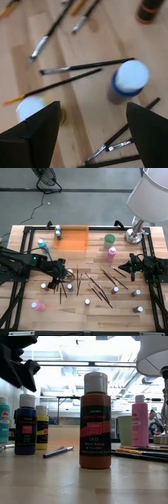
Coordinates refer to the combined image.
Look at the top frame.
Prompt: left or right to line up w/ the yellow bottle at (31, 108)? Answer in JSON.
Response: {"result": "left"}

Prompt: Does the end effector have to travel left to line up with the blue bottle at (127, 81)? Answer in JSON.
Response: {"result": false}

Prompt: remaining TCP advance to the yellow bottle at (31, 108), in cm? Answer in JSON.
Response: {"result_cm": 2.4}

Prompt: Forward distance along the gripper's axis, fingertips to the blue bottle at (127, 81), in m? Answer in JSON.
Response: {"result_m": 0.035}

